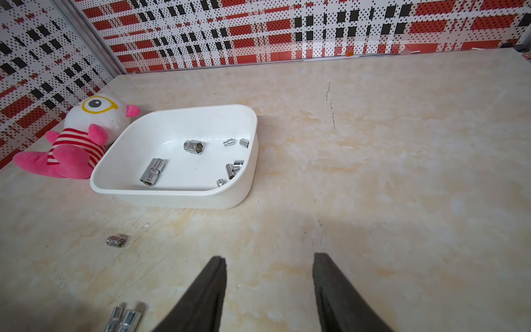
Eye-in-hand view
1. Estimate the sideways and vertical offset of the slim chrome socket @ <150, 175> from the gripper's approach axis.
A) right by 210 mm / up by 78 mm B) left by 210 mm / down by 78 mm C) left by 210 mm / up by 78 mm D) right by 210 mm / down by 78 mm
B
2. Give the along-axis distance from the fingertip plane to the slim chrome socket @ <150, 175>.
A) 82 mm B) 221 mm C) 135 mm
B
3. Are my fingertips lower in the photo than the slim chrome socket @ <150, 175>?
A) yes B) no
A
